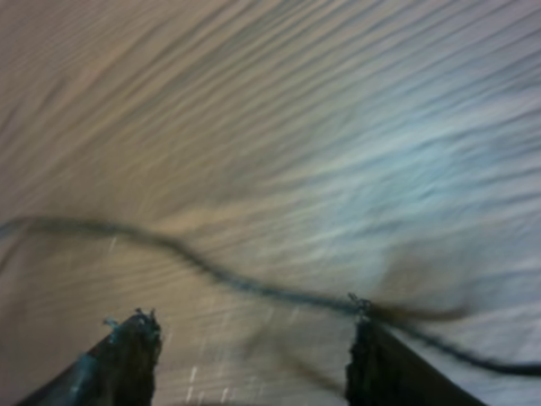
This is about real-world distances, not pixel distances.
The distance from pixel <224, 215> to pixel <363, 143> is 7.9 cm.
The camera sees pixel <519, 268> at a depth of 14.9 cm.
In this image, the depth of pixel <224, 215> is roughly 19.4 cm.
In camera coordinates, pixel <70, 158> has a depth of 23.5 cm.
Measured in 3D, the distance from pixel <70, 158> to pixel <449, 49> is 22.7 cm.
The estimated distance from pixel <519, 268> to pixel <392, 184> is 6.0 cm.
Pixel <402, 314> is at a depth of 16.1 cm.
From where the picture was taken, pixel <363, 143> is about 17.5 cm away.
